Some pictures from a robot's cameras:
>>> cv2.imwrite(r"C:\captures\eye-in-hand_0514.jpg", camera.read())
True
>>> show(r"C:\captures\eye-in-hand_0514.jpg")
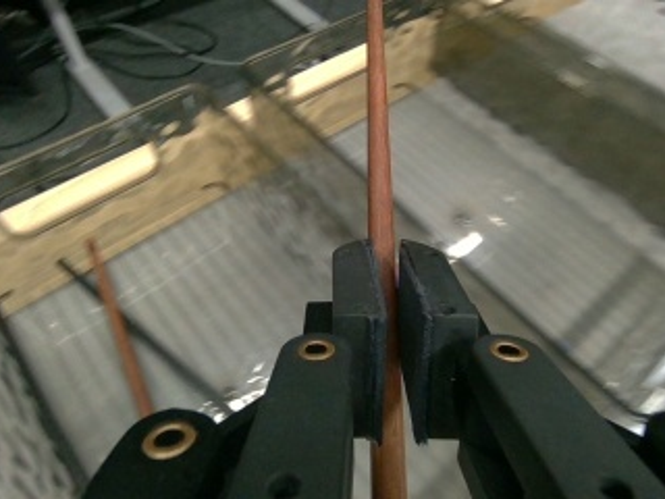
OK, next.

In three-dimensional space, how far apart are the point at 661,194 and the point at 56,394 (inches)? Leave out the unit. 13.7
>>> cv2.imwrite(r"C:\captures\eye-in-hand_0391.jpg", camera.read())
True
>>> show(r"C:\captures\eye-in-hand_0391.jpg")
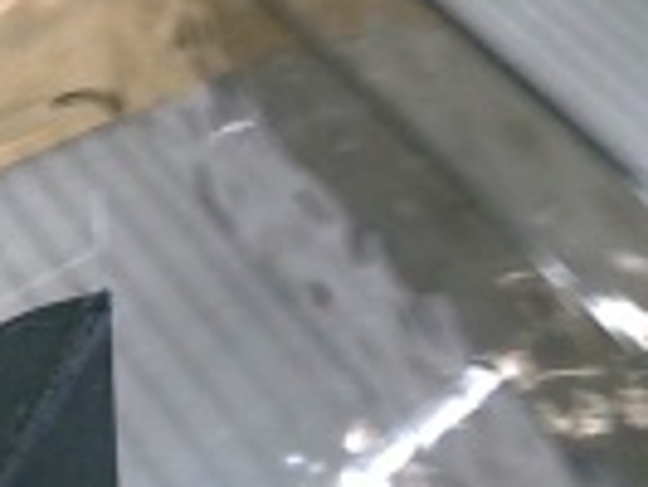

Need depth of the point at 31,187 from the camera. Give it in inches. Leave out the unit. 10.2
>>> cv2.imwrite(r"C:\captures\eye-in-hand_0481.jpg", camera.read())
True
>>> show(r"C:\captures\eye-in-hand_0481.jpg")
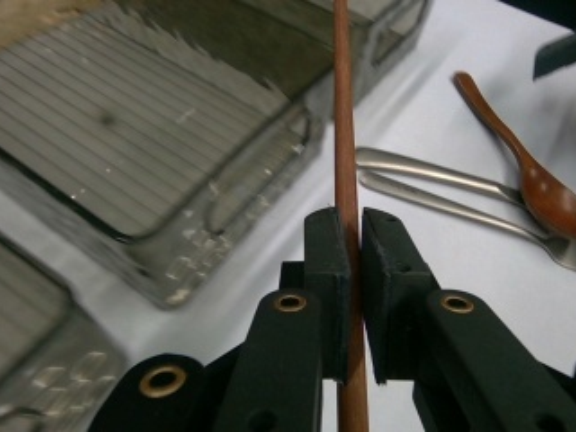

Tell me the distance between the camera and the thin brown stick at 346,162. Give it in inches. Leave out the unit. 4.2
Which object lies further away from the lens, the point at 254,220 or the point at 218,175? point at 254,220
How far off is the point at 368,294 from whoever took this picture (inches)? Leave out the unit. 3.4
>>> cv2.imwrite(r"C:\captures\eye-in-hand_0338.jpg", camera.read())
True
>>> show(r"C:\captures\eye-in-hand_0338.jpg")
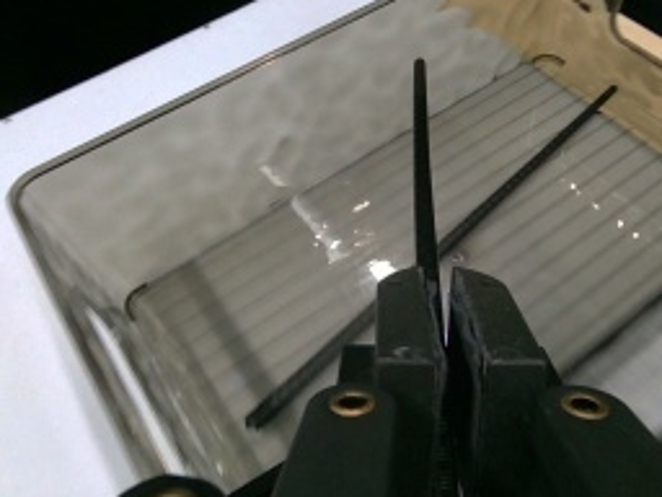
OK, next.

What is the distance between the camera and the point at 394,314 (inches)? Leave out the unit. 3.4
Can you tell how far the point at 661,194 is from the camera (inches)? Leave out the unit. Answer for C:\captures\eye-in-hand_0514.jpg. 10.2
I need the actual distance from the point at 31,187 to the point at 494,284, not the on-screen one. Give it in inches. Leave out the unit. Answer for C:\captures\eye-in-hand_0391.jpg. 4.9
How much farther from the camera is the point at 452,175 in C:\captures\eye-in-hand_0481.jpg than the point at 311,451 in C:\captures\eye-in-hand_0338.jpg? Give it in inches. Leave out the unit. 8.1
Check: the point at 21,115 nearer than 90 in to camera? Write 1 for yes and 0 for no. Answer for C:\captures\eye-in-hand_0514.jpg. 1
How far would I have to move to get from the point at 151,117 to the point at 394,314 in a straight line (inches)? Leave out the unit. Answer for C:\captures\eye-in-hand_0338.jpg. 5.9
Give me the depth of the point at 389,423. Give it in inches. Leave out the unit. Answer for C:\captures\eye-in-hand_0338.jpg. 2.5
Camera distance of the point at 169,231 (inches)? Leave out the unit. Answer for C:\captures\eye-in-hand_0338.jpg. 9.6
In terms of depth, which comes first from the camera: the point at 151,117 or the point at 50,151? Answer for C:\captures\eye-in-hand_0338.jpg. point at 151,117
